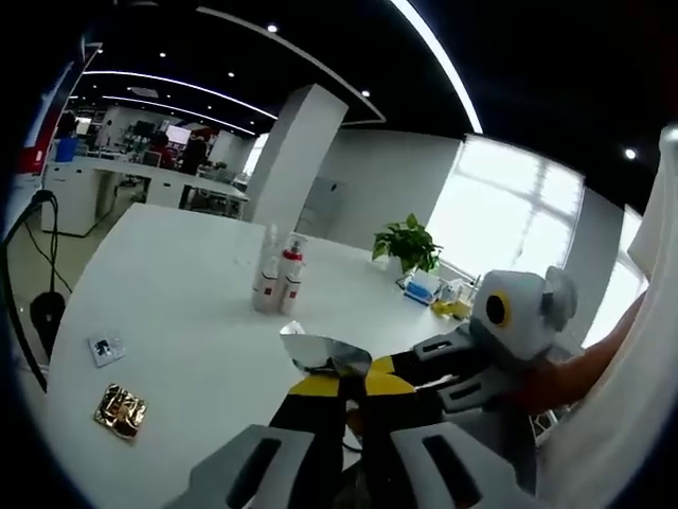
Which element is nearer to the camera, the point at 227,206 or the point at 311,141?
the point at 311,141

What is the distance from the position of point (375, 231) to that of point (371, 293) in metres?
2.31

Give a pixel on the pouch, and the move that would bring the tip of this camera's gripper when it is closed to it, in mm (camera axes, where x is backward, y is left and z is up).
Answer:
(323, 350), offset (24, 10, 12)

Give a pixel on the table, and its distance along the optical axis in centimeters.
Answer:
(191, 287), 38.6 centimeters

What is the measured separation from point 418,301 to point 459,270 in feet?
5.38

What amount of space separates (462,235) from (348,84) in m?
2.49

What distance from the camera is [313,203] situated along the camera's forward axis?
3.67 m

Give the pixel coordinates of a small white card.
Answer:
(106,348)

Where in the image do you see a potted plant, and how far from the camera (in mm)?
(408,246), 1185 mm

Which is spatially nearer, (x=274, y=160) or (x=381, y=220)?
(x=274, y=160)

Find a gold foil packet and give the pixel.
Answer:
(121, 409)

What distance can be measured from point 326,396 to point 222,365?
26.5 centimetres

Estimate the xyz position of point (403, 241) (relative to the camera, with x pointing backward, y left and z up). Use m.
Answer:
(-1.194, -0.292, 0.151)

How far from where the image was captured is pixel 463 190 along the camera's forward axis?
239.3 centimetres

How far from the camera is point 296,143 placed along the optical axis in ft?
8.29

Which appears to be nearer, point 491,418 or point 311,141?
point 491,418

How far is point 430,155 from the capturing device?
2639 mm

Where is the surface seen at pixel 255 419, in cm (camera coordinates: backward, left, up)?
(-21.0, 11.4, -18.3)

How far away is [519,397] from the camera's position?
4.45 inches

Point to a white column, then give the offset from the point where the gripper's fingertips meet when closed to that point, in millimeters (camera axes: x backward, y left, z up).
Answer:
(291,159), offset (-2494, 754, 1483)

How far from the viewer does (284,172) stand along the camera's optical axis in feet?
8.68

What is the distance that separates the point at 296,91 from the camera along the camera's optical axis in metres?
2.41

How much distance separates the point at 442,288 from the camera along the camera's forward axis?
46.97 inches
